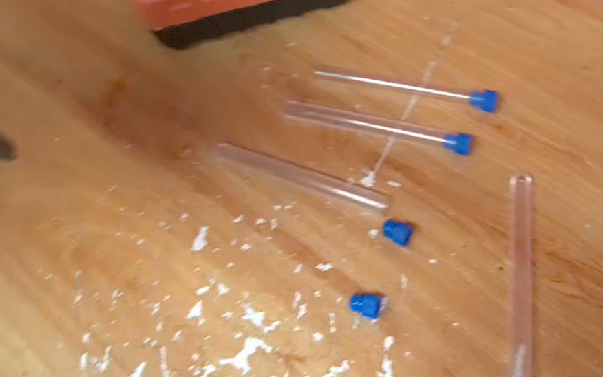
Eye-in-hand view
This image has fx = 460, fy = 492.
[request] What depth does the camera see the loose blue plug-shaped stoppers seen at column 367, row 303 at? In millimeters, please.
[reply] 318 millimeters
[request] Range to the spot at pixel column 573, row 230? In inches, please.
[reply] 12.8 inches
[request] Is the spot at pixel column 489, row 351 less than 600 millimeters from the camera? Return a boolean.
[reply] true
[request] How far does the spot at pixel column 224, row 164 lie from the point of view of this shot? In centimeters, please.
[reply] 41.0 centimeters
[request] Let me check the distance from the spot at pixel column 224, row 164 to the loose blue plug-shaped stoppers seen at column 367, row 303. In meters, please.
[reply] 0.170 meters
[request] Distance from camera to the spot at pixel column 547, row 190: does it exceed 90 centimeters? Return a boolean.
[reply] false
